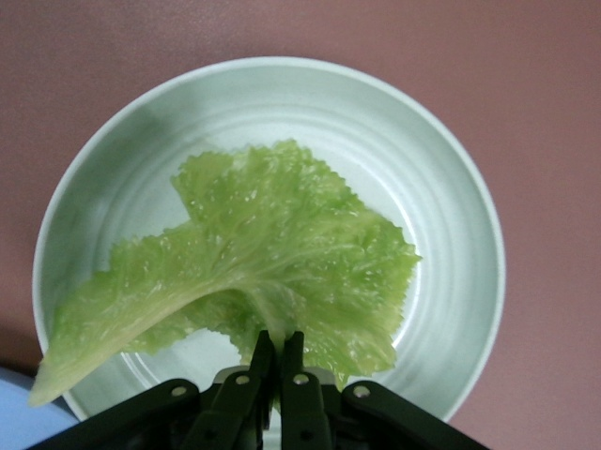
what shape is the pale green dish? round
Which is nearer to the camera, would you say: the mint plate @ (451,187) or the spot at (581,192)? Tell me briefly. Should be the mint plate @ (451,187).
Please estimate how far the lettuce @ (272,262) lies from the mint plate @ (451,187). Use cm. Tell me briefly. About 8.5 cm.
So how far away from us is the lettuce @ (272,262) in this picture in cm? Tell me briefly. That's 15.5 cm.
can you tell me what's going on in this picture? a black gripper is reaching toward a leaf of lettuce on a pale green plate, which sits on a brownish-pink surface.
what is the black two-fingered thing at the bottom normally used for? gripping and picking things up
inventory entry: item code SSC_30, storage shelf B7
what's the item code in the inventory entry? the item code is SSC_30.
